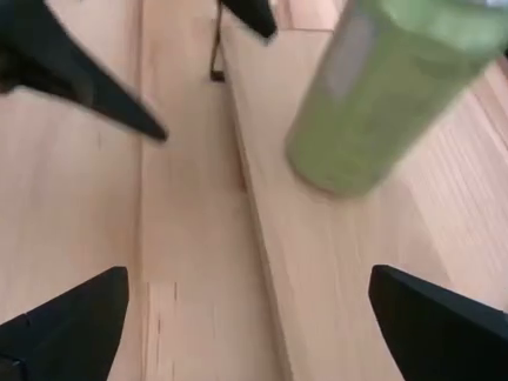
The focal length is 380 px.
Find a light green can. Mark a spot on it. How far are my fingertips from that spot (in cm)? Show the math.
Where the fingertips would meet: pixel (255, 279), depth ≈ 10.9 cm
Light green can: pixel (413, 47), depth ≈ 14.6 cm
Forward = object depth - fingertip depth = 14.6 - 10.9 = 3.7 cm
Right of the fingertips ≈ 6.5 cm
Down from the fingertips ≈ -8.3 cm
Total distance = √(forward² + right² + down²) = √(3.7² + 6.5² + (-8.3)²) = 11.2 cm
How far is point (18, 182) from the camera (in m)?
0.258
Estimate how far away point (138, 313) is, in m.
0.226
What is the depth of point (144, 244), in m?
0.249
